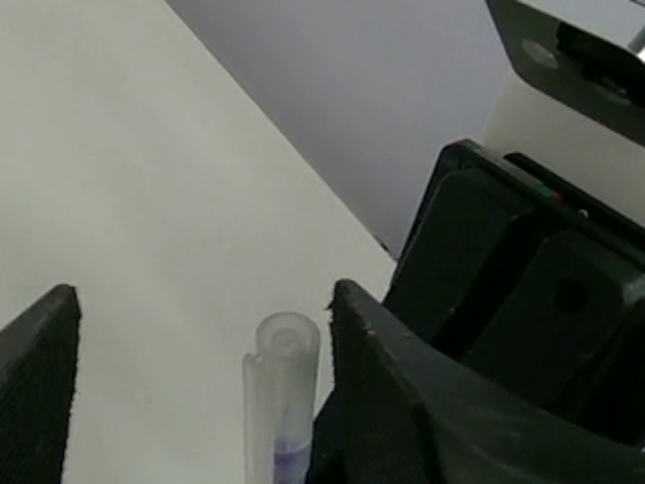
Pick the farther one: pixel 641,432 or pixel 259,146. It's pixel 259,146.
How far are pixel 7,257 and pixel 641,432 from each other (mm)? No need to be exact. I'd say 411 mm.
What's the depth to pixel 543,103 (mm)? No need to be exact. Its depth is about 198 mm.
Pixel 101,103 is how far from the camera (mm)? No need to be exact. Estimated at 643 mm.
